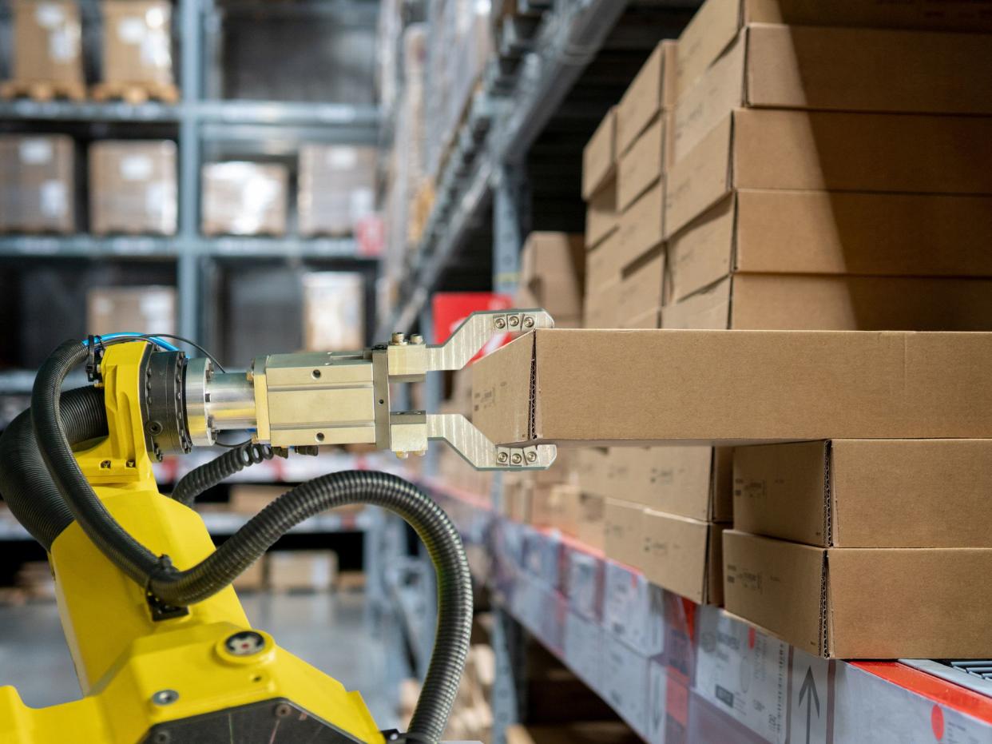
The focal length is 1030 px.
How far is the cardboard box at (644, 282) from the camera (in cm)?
153.4
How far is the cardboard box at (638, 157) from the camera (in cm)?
152.7
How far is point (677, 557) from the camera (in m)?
1.231
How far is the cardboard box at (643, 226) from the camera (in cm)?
152.3
